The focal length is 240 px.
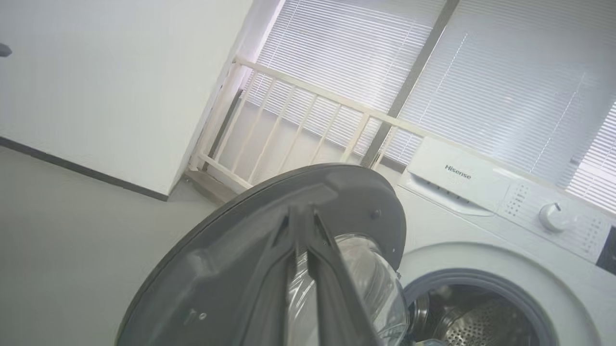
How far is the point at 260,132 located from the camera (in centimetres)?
150.0

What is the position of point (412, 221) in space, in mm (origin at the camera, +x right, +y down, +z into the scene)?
(222, 114, 490)

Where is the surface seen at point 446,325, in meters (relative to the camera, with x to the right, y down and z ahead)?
(0.298, 0.340, 0.485)

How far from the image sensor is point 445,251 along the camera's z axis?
473mm

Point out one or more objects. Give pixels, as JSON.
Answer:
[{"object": "white railing", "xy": [278, 120]}]

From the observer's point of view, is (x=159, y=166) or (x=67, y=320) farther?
(x=159, y=166)

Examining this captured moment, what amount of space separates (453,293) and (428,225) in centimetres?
14.6

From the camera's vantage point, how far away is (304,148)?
4.521ft

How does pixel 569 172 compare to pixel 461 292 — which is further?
pixel 569 172

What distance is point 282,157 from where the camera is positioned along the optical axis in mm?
1419

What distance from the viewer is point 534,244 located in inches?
16.47

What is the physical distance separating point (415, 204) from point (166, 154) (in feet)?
4.329

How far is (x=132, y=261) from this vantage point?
819 millimetres

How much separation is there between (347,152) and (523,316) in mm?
952

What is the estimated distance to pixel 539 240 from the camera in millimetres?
418

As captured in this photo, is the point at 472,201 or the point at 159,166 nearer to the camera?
the point at 472,201

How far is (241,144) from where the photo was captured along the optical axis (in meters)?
1.547

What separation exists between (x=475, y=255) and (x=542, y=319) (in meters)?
0.156
